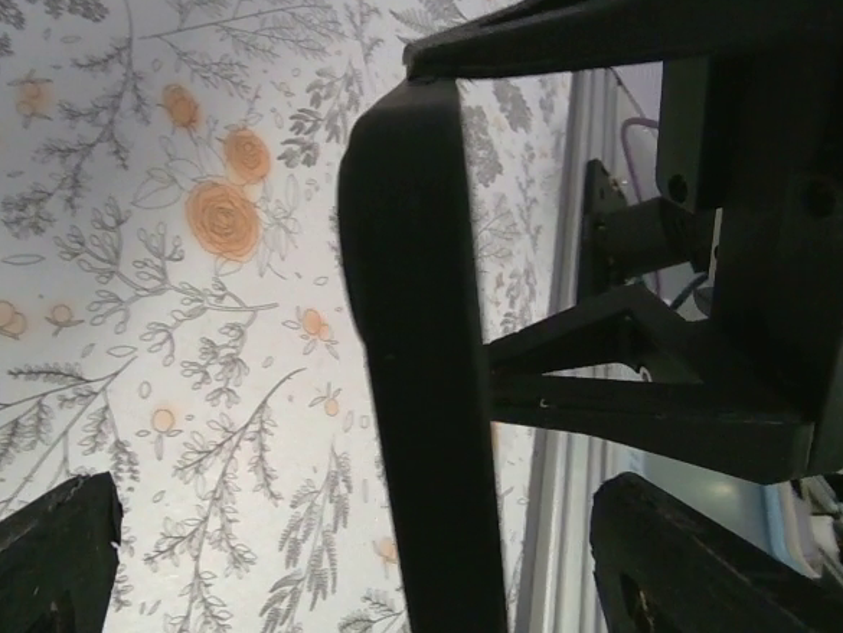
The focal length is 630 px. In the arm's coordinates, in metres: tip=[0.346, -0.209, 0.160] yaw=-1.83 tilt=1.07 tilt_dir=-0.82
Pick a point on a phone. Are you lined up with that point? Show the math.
Phone: at (421, 374)
Where the gripper would land if lowered straight down: (26, 530)
Gap right in the image ≈ -0.022 m (as if seen from straight overhead; perspective puts the point's pixel right of the landing spot)
Gap up in the image ≈ 0.011 m
Image right, in the arm's axes = (cos(yaw), sin(yaw)) = (cos(-1.83), sin(-1.83)) = (-0.256, -0.967)
Image up, in the arm's axes = (-sin(yaw), cos(yaw)) = (0.967, -0.256)
Move = gap right × image right + gap up × image up = -0.022 × (-0.256, -0.967) + 0.011 × (0.967, -0.256) = (0.016, 0.018) m
Goal = tip + move = (0.346, -0.209) + (0.016, 0.018) = (0.362, -0.191) m
Distance to move = √(0.016² + 0.018²) = 0.024 m
Lined up (within 0.02 m)? 0.024 ≥ 0.02, so no
